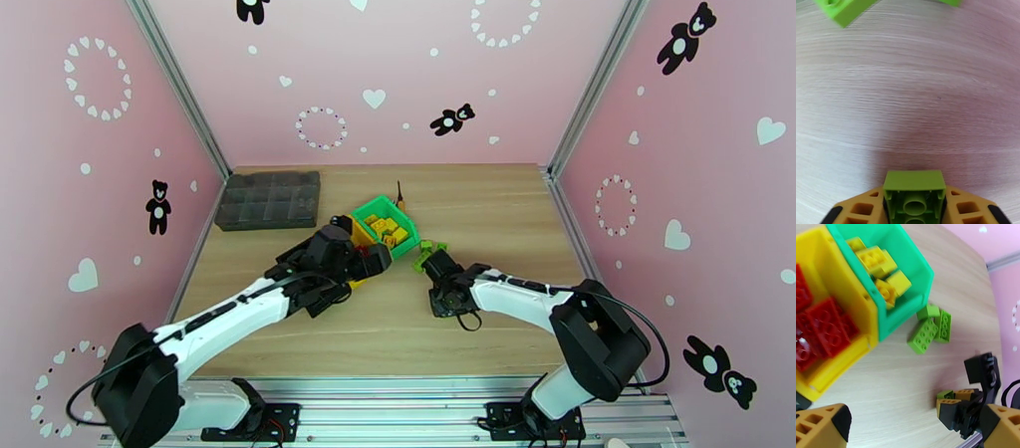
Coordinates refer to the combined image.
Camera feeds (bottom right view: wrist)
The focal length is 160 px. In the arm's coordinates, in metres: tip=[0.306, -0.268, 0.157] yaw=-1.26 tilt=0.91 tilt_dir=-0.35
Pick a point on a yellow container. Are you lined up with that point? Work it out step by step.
Yellow container: at (860, 286)
Spot straight below the gripper: (851, 387)
Error right in the picture ≈ -0.022 m, after correcting for the viewing angle (in raw pixels, the point is right of the landing spot)
Error up in the picture ≈ 0.113 m
Picture right, in the arm's axes = (cos(yaw), sin(yaw)) = (cos(-1.26), sin(-1.26)) = (0.306, -0.952)
Picture up, in the arm's axes = (-sin(yaw), cos(yaw)) = (0.952, 0.306)
Move = error right × picture right + error up × picture up = -0.022 × (0.306, -0.952) + 0.113 × (0.952, 0.306) = (0.101, 0.056) m
Goal = tip + move = (0.306, -0.268) + (0.101, 0.056) = (0.407, -0.212) m
Distance to move = √(0.101² + 0.056²) = 0.115 m
Lined up (within 0.02 m)? 0.115 ≥ 0.02, so no
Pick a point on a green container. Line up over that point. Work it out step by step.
Green container: at (913, 257)
Spot straight below the gripper: (851, 387)
Error right in the picture ≈ 0.056 m
Error up in the picture ≈ 0.200 m
Picture right, in the arm's axes = (cos(yaw), sin(yaw)) = (cos(-1.26), sin(-1.26)) = (0.306, -0.952)
Picture up, in the arm's axes = (-sin(yaw), cos(yaw)) = (0.952, 0.306)
Move = error right × picture right + error up × picture up = 0.056 × (0.306, -0.952) + 0.200 × (0.952, 0.306) = (0.208, 0.008) m
Goal = tip + move = (0.306, -0.268) + (0.208, 0.008) = (0.514, -0.260) m
Distance to move = √(0.208² + 0.008²) = 0.208 m
Lined up before moving (within 0.02 m)? 0.208 ≥ 0.02, so no
